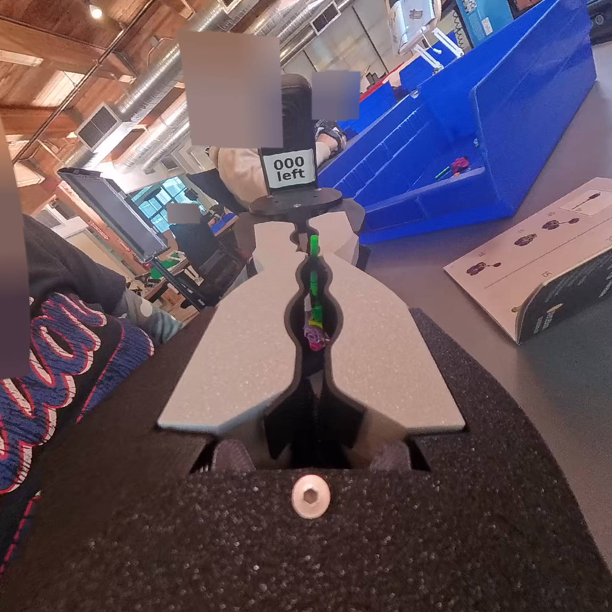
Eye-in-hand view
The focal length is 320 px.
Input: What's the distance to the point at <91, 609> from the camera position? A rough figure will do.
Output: About 0.04 metres from the camera.
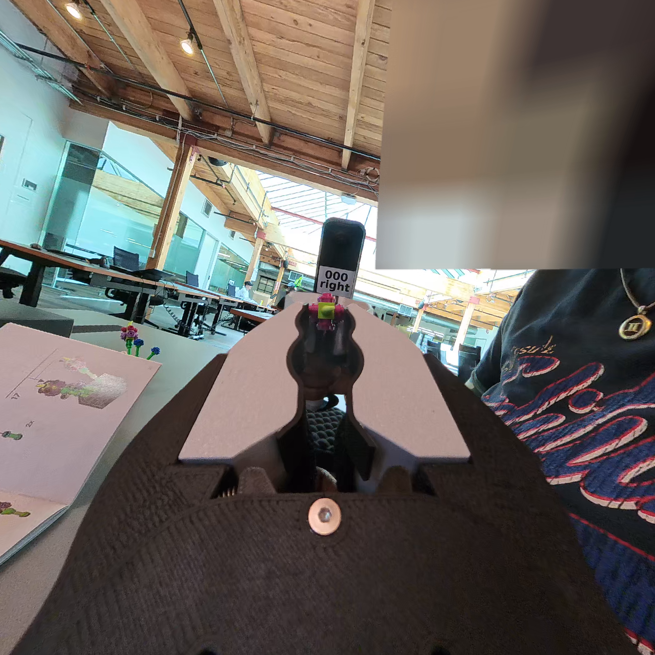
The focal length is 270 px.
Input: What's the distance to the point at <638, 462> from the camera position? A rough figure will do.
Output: About 0.13 metres from the camera.
